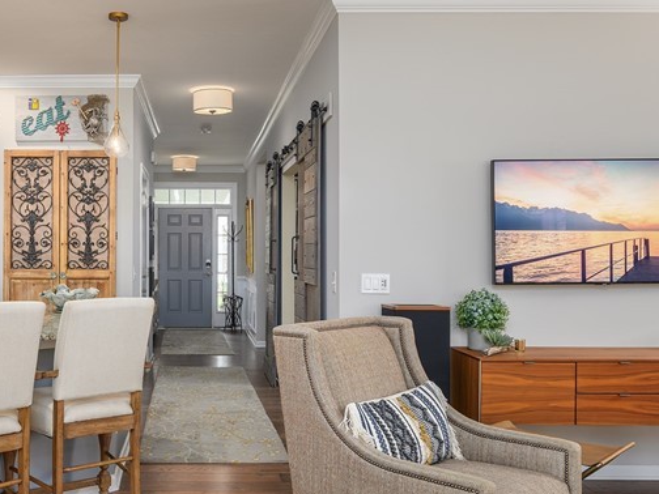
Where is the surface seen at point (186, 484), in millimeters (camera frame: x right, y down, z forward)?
(-778, 1291, 3732)

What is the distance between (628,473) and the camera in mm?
4382

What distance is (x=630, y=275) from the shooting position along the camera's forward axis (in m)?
4.33

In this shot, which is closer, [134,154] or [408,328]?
[408,328]

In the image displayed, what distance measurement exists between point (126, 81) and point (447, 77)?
108 inches

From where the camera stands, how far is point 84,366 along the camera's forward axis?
282 cm

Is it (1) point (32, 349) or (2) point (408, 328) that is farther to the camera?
(2) point (408, 328)

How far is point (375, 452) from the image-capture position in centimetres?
240

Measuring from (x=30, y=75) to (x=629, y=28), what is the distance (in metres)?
4.17

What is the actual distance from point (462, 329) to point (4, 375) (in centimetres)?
255

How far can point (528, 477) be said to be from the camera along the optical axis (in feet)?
8.58

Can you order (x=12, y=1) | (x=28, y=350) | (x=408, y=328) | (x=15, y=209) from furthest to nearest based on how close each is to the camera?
(x=15, y=209)
(x=12, y=1)
(x=408, y=328)
(x=28, y=350)

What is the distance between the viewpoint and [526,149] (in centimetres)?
432

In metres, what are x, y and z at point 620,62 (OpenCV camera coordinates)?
(1.57, -1.03, 4.43)

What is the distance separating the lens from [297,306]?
5.69 m

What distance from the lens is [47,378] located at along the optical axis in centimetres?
289

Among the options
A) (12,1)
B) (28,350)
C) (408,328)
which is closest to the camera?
(28,350)

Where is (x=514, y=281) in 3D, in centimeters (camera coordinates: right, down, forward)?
(98, 20, 422)

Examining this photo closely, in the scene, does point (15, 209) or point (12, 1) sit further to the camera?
point (15, 209)

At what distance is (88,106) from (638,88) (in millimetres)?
3875

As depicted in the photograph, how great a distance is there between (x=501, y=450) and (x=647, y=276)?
1.98m

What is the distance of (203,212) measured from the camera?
1159 cm

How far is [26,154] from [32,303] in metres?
3.46
